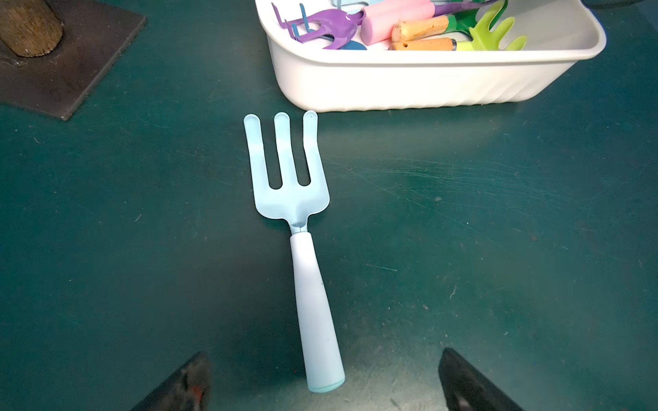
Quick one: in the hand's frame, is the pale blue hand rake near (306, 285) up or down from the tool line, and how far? down: 2.5 cm
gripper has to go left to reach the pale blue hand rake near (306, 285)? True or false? true
